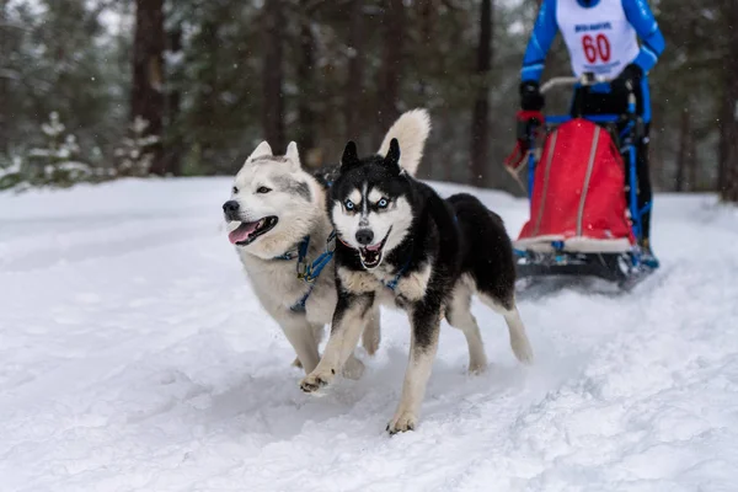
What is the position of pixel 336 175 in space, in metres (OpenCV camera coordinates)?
(-0.18, -0.38, 3.79)

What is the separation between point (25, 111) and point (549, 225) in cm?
1940

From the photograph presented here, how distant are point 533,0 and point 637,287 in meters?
16.5

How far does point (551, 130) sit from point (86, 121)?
21.1 metres

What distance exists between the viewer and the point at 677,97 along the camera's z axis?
55.5ft

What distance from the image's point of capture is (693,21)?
1519cm

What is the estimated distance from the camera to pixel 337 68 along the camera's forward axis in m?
18.7

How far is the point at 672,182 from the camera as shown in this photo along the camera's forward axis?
132 feet

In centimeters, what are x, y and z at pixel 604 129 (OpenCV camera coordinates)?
(177, -87, 529)

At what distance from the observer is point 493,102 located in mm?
33125

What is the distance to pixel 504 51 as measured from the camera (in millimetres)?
32125

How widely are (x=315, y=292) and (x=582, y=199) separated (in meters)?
2.55

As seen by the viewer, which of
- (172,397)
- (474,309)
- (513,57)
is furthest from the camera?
(513,57)

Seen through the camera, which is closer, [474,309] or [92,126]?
[474,309]

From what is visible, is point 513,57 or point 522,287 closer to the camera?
point 522,287

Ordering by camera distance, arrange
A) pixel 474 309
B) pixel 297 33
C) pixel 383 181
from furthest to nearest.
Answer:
pixel 297 33 → pixel 474 309 → pixel 383 181

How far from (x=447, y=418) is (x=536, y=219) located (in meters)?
2.69

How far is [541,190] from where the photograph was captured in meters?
5.38

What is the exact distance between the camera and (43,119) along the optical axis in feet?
65.9

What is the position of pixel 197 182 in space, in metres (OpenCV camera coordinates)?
(-2.74, -1.01, 11.23)

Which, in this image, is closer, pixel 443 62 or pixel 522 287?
pixel 522 287

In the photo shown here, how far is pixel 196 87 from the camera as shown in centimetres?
1702

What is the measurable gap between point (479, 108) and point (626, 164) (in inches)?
485
